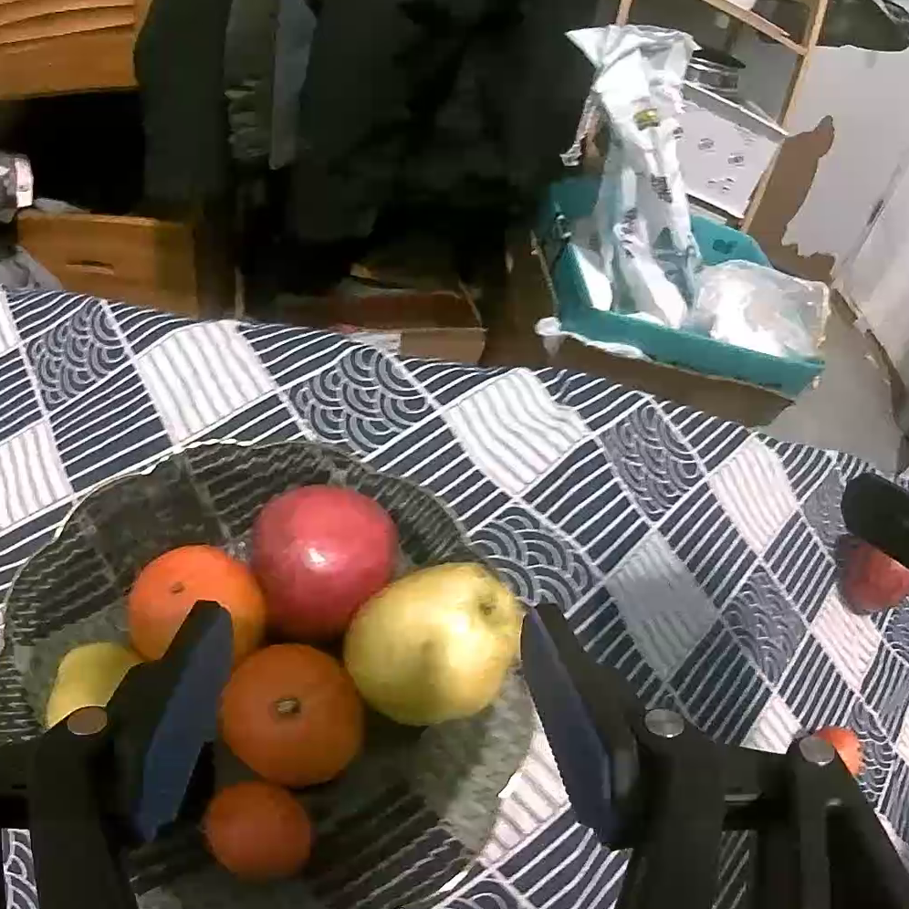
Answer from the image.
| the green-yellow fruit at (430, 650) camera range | 198 mm. |
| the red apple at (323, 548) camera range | 237 mm. |
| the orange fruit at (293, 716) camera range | 204 mm. |
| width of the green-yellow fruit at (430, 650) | 73 mm. |
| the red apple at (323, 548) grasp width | 65 mm. |
